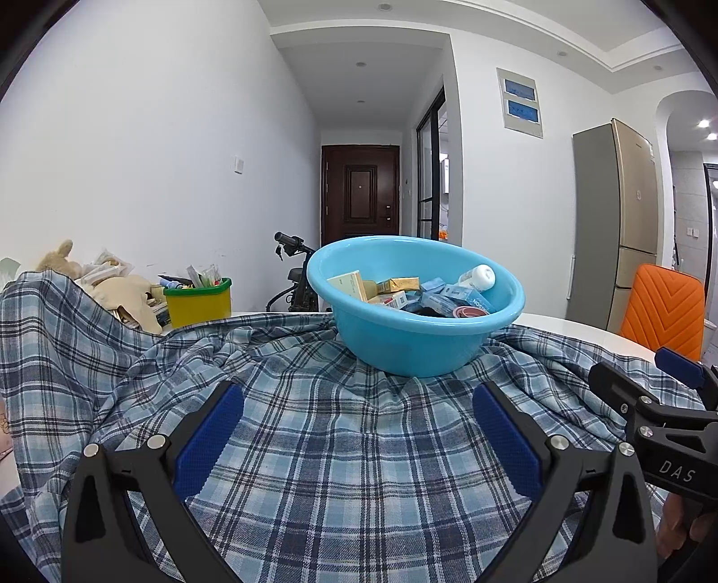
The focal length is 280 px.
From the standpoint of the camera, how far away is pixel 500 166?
4.641 ft

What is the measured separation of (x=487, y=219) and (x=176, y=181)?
1.63 m

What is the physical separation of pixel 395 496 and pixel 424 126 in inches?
127.67

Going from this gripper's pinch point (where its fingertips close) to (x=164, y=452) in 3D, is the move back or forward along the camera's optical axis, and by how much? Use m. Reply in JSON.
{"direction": "back", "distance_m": 0.073}

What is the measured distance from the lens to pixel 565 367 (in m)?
0.29

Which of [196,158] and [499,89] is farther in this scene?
[499,89]

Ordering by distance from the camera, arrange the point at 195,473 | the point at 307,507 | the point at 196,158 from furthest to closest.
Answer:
the point at 196,158 > the point at 307,507 > the point at 195,473

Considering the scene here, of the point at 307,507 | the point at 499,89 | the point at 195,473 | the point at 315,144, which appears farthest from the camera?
the point at 315,144

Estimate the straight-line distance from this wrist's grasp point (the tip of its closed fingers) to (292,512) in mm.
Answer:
127

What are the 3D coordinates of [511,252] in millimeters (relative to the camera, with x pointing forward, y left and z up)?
(1568, -986, 329)

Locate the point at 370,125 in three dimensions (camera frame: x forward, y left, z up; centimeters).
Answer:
(349.4, -16.8, 264.9)

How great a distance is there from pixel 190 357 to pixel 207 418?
0.27m

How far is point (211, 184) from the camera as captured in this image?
993mm

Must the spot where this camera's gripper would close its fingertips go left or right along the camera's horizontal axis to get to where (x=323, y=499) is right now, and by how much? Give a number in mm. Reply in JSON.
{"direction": "left", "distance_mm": 26}

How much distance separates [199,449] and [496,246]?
70.98 inches

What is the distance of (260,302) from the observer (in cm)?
172.1

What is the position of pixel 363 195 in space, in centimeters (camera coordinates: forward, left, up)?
(402.7, -7.0, 165.4)

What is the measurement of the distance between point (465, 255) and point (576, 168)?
185.2 centimetres

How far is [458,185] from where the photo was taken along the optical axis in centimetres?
155.4

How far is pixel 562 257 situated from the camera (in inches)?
61.16

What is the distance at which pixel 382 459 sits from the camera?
209 millimetres

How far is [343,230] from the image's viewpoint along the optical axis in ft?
13.74

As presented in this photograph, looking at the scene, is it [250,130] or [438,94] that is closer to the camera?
[250,130]

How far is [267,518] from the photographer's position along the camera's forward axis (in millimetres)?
143

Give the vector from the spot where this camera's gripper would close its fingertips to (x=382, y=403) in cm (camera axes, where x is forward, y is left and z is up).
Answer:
(14.3, -2.5, -7.0)

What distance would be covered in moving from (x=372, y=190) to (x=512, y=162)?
9.316ft

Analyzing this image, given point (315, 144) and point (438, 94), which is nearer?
point (438, 94)
